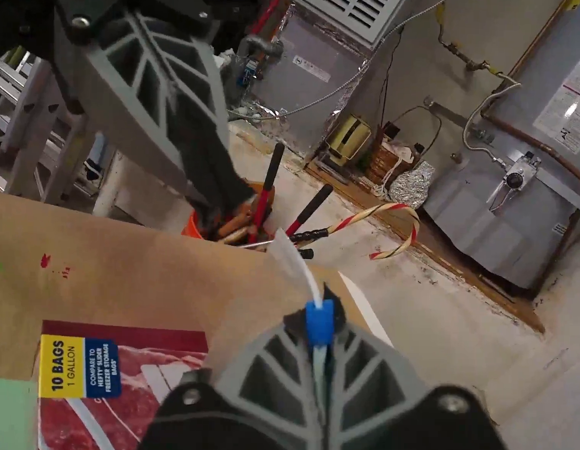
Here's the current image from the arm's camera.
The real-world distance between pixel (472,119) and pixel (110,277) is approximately 5.0 ft.
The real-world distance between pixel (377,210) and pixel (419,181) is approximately 1.6 ft.
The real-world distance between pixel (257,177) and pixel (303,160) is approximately 0.6 ft.
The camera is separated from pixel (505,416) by 4.2 ft.
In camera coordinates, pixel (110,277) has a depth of 0.9 ft.
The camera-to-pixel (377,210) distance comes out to 3.7 ft.
